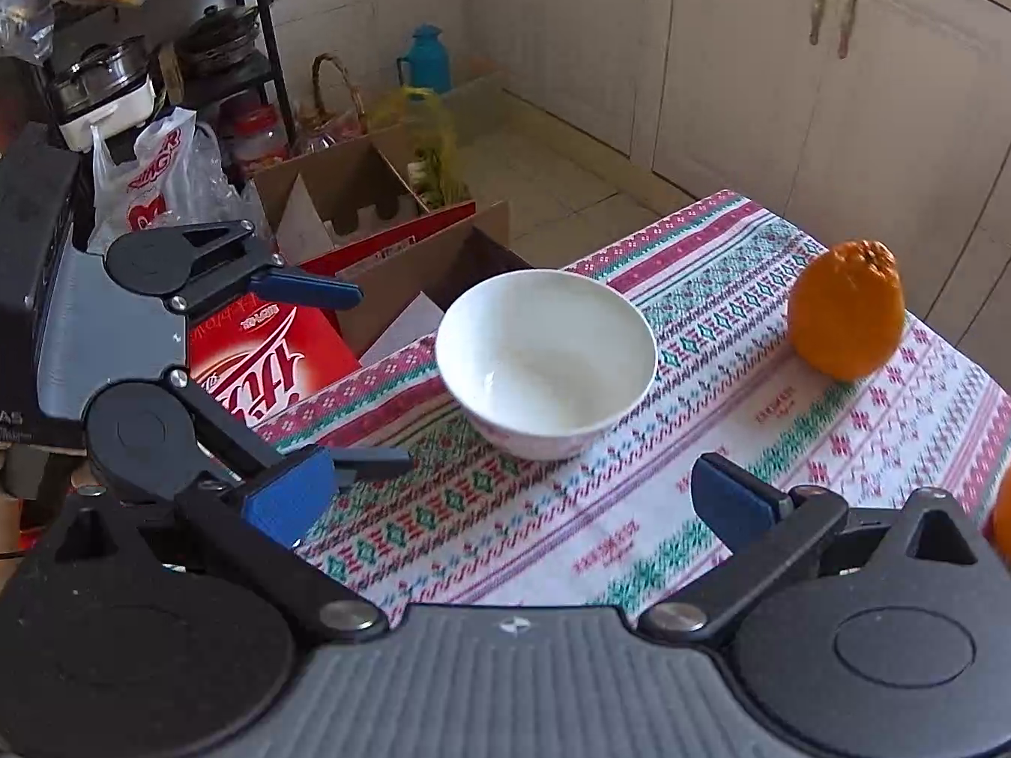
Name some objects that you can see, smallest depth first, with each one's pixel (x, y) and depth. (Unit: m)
orange fruit: [845, 314]; 0.288 m
white bowl: [542, 363]; 0.325 m
red cardboard box: [259, 359]; 0.525 m
brown cardboard box: [444, 265]; 0.799 m
metal cooking pot: [103, 72]; 0.855 m
white plastic bag: [175, 176]; 0.946 m
brown cardboard box: [338, 207]; 1.035 m
metal cooking pot: [218, 42]; 1.102 m
black metal shelf: [257, 70]; 1.156 m
blue thermos jug: [427, 58]; 1.461 m

